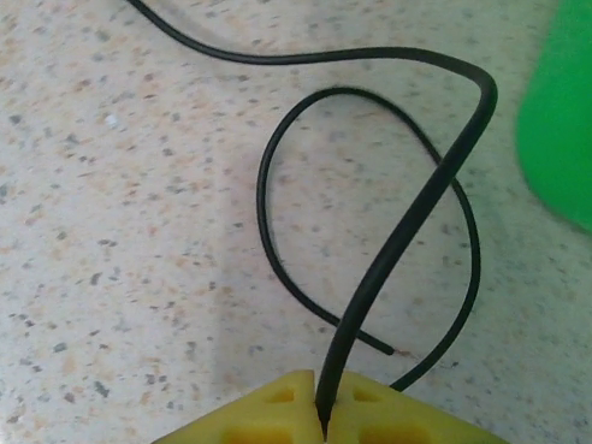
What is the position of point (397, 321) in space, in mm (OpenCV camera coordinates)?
(37, 36, 169)

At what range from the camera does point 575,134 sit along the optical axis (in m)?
0.141

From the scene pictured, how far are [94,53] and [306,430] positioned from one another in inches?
5.68

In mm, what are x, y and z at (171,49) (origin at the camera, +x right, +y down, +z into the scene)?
(-43, -60, 166)

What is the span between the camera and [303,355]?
16.1 centimetres

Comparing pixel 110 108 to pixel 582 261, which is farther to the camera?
pixel 582 261

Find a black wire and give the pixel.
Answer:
(414, 219)

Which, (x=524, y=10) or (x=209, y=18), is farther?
(x=524, y=10)

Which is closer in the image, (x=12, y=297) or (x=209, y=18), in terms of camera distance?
(x=12, y=297)

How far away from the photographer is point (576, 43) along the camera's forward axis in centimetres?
14.4

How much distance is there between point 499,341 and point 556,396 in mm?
33

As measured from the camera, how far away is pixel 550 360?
180 millimetres

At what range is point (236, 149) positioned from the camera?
16.6 cm

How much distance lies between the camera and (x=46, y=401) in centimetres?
14.4

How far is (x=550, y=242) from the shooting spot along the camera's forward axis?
0.187 metres

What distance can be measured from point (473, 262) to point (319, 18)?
0.111m

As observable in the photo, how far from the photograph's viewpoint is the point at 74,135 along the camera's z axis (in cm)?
15.6

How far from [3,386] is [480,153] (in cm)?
18.3
